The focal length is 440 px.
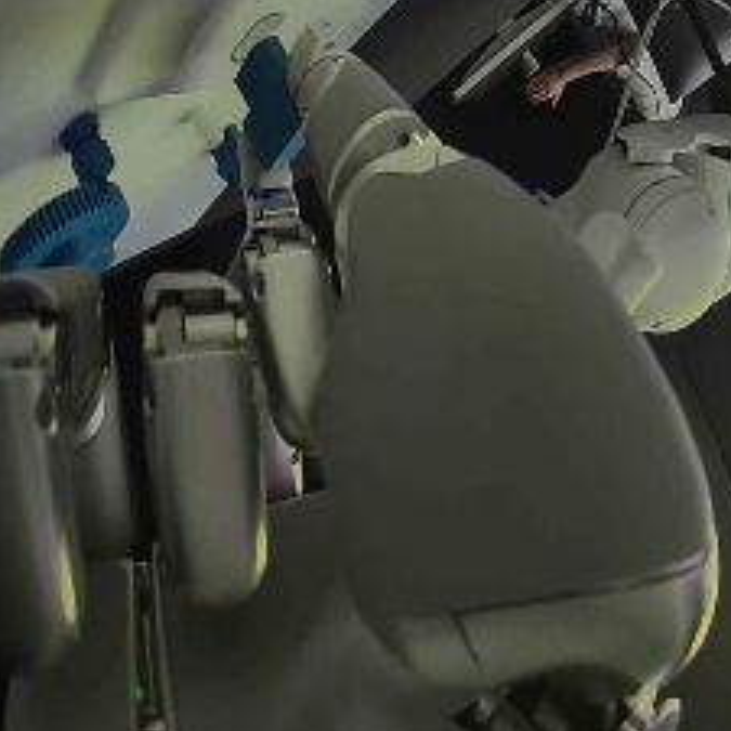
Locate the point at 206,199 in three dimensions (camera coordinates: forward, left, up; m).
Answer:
(0.294, 0.116, 0.092)

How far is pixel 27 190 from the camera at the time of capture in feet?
0.400

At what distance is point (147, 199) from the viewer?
21.3cm

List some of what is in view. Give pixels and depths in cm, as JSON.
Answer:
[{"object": "blue gear", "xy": [73, 229], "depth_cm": 14.8}]

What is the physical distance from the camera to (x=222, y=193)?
12.15 inches

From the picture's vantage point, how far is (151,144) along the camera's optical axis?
0.539 ft

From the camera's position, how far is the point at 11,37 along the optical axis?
6.7 cm

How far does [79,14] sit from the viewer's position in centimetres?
7.8

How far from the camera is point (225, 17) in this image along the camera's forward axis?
113 mm

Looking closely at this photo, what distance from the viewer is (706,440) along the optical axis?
159.5 cm

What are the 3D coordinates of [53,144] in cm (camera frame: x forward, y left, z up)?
(11.4, 10.4, 5.2)
